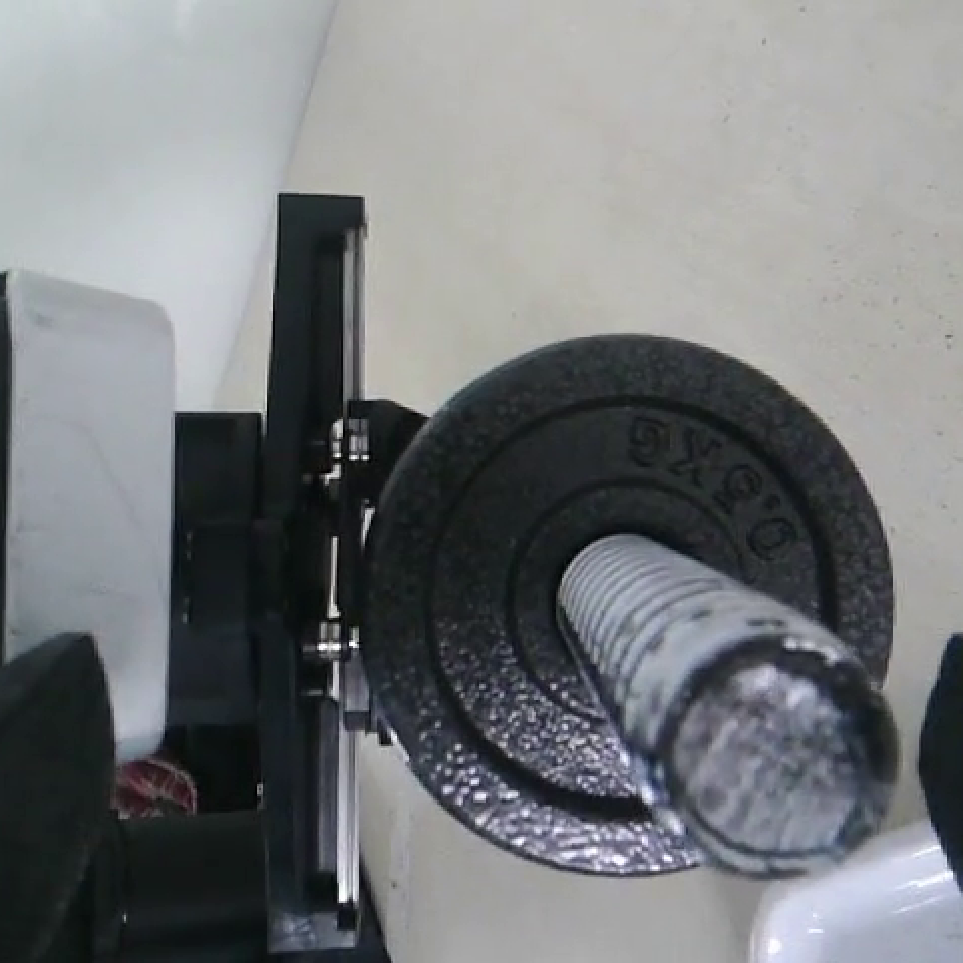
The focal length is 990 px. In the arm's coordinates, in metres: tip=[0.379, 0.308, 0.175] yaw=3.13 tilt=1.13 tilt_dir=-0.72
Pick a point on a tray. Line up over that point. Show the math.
Tray: pixel (865, 913)
Going straight down, the gripper lands: right of the picture
Gap right in the picture ~ -0.093 m
Gap up in the picture ~ -0.052 m
Picture right, in the arm's axes = (cos(yaw), sin(yaw)) = (cos(3.13), sin(3.13)) = (-1.000, 0.012)
Picture up, in the arm's axes = (-sin(yaw), cos(yaw)) = (-0.012, -1.000)
Move = gap right * picture right + gap up * picture up = -0.093 * (-1.000, 0.012) + (-0.052) * (-0.012, -1.000) = (0.094, 0.051) m
Target = tip + move = (0.379, 0.308) + (0.094, 0.051) = (0.473, 0.359) m
Length of the move = sqrt(0.094**2 + 0.051**2) = 0.107 m
Lined up before the move (within 0.02 m)? 0.107 >= 0.02, so no
